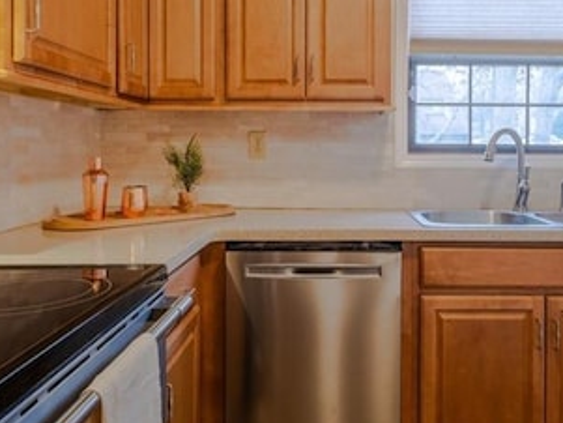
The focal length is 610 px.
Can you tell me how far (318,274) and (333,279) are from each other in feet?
0.17

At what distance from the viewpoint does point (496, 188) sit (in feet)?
8.71

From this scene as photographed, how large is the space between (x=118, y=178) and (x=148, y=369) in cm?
165

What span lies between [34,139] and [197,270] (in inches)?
29.3

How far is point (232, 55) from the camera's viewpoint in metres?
2.36

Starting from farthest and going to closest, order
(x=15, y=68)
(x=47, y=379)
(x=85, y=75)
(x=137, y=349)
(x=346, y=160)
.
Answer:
(x=346, y=160) → (x=85, y=75) → (x=15, y=68) → (x=137, y=349) → (x=47, y=379)

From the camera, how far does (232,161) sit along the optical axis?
2707 millimetres

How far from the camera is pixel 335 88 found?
2.34m

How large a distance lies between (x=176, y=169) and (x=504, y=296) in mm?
1372

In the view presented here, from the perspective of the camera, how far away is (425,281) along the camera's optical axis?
6.76 feet

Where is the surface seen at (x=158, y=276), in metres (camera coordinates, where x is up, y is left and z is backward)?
(-0.14, 0.28, -1.44)

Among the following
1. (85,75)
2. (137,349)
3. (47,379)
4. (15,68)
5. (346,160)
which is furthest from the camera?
(346,160)

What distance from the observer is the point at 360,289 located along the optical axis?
2.04 metres

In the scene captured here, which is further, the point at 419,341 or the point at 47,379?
the point at 419,341

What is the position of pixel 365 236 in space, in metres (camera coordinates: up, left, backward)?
(-0.08, -0.29, -2.04)

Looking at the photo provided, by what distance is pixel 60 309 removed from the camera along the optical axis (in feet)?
3.67

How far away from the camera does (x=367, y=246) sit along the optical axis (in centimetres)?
205

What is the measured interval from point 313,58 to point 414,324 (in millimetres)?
1060

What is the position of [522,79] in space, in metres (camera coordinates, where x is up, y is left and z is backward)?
(0.61, -1.12, -2.70)

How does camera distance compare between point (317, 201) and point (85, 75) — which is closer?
point (85, 75)

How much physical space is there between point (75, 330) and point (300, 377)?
3.92ft

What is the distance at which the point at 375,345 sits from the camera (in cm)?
206

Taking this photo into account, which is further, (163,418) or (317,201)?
(317,201)
